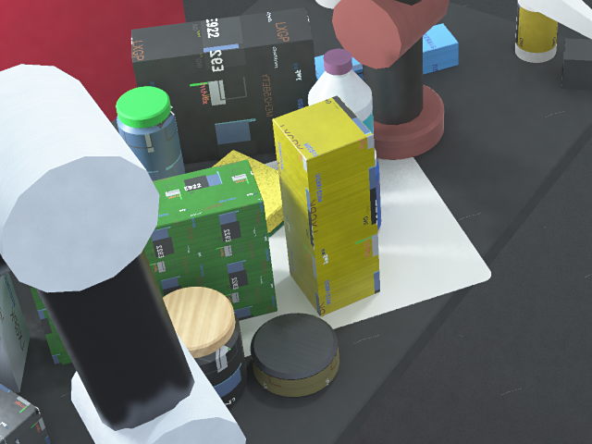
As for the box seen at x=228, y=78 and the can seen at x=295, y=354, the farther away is the box.
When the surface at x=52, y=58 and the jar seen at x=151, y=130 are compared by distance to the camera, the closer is the jar seen at x=151, y=130.
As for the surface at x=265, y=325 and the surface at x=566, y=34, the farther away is the surface at x=566, y=34.
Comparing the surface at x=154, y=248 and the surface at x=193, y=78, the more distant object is the surface at x=193, y=78.
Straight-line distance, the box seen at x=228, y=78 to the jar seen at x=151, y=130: 0.4 ft.
